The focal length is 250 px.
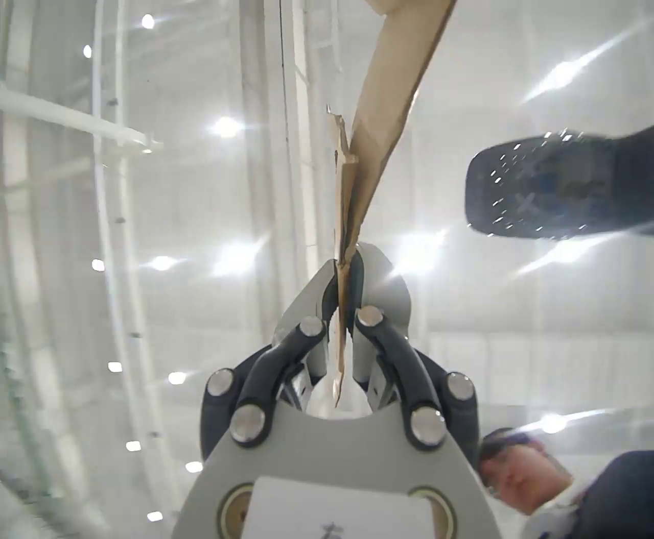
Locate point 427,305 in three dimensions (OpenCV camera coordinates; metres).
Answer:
(1.661, 0.864, 4.310)

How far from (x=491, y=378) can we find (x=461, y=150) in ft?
12.65

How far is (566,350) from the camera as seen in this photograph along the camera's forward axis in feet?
11.42

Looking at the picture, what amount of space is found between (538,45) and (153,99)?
5.19 m

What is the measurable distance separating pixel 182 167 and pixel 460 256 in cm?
458.7

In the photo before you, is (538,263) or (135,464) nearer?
(538,263)

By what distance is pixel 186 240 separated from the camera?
397.7 cm

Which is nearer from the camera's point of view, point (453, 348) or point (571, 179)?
point (571, 179)

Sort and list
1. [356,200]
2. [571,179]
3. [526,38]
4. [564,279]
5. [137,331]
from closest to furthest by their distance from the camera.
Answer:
1. [356,200]
2. [571,179]
3. [526,38]
4. [564,279]
5. [137,331]

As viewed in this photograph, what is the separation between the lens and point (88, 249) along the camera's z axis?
3817 mm

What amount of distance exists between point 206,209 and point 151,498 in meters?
5.45

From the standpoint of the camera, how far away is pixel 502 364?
13.281 feet

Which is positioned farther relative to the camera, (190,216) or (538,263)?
(190,216)

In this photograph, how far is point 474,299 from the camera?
12.837 ft

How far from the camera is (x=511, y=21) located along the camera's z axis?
2.52m

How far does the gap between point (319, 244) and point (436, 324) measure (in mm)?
2560

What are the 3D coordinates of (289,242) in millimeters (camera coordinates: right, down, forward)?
(-752, -242, 4260)

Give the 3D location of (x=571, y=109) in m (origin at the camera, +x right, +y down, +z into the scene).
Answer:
(2.662, -1.644, 2.575)

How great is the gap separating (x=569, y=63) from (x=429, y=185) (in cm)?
193.4

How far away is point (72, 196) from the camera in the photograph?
364.7 cm

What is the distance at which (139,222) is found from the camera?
13.122 ft

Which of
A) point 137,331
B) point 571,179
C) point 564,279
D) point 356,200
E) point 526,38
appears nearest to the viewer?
point 356,200

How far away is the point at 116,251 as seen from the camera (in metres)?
3.75
